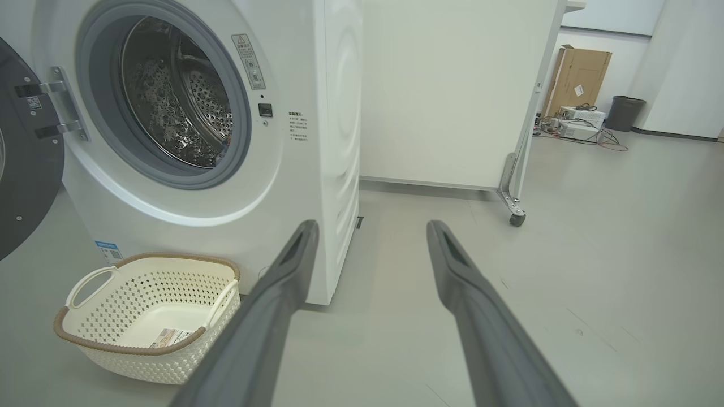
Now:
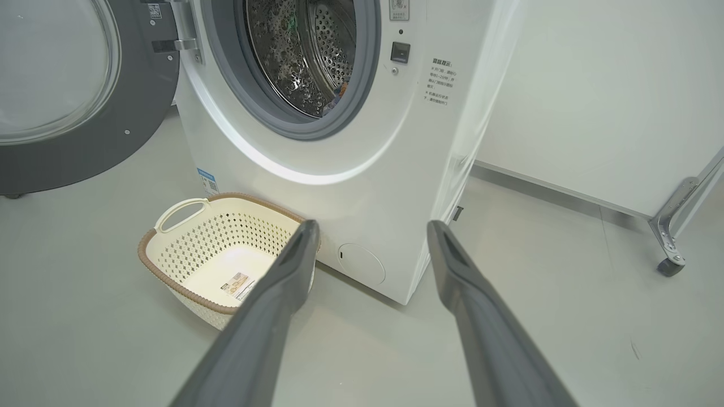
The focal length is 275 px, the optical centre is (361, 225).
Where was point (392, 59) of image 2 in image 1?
[261, 115]
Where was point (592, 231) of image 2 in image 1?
[462, 210]
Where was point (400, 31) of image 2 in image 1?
[261, 96]
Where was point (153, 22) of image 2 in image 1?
[33, 113]
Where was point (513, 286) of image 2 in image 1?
[413, 266]
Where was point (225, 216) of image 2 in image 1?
[137, 279]
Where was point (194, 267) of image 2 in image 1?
[119, 332]
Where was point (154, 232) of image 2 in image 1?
[66, 309]
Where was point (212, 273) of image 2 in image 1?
[138, 334]
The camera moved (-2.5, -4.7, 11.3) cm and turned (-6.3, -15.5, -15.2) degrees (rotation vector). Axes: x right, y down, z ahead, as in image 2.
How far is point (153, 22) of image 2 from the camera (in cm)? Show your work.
Same point in image 1: (33, 113)
Lens distortion: too large to triangulate
Estimated depth: about 43.1 cm
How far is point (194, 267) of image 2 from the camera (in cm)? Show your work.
Same point in image 1: (119, 332)
Lens distortion: too large to triangulate
Estimated depth: about 60.3 cm
